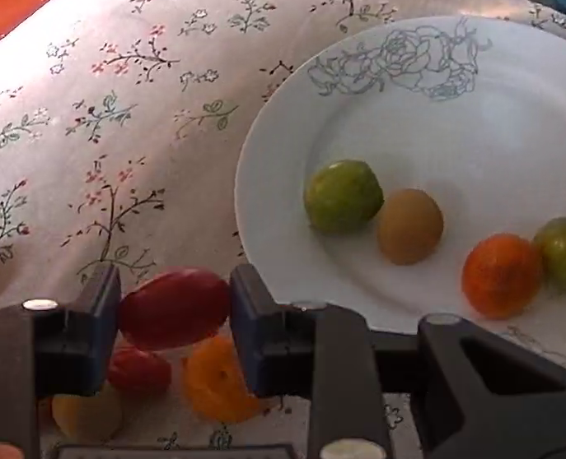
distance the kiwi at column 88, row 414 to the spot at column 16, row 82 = 10.1 in
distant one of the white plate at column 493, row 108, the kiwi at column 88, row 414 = the white plate
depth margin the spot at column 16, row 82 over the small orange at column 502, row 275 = 6.4 in
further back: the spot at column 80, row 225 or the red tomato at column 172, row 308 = the spot at column 80, row 225
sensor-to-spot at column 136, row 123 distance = 13.2 in
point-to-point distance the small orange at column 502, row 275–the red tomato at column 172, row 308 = 5.0 in
